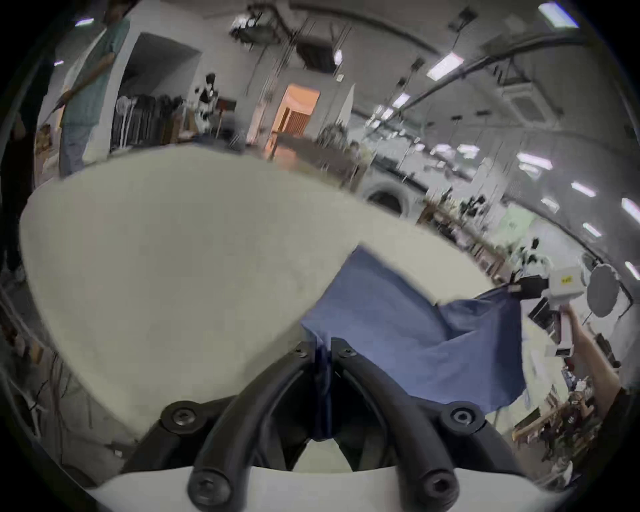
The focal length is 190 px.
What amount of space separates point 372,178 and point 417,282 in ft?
4.019

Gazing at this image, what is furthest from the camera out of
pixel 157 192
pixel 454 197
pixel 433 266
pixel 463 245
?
pixel 454 197

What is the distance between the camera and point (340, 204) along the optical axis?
804 mm

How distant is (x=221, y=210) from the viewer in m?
0.397

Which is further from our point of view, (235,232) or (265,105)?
(265,105)

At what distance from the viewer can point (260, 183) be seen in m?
0.631

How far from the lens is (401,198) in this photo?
1.535 metres

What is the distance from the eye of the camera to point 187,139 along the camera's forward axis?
241.3cm

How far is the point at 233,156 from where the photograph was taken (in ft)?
2.758

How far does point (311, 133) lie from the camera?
17.641 ft

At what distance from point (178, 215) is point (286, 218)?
26.9 cm

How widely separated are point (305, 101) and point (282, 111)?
2.748 ft

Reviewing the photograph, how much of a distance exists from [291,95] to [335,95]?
1427mm

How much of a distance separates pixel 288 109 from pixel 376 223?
6.466 m

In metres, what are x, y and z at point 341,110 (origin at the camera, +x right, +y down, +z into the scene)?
(0.676, -4.697, 4.893)

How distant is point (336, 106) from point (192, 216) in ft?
21.518

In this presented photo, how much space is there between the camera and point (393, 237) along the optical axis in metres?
0.741

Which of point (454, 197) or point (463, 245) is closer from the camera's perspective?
point (463, 245)

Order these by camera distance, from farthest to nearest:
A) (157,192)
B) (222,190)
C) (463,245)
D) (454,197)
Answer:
(454,197) > (463,245) > (222,190) > (157,192)

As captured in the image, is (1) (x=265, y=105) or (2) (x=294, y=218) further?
(1) (x=265, y=105)

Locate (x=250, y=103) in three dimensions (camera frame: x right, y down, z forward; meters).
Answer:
(-2.115, -4.610, 4.252)

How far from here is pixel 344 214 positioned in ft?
2.362

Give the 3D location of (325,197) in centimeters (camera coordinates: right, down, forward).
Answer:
(2.1, -26.5, 81.9)
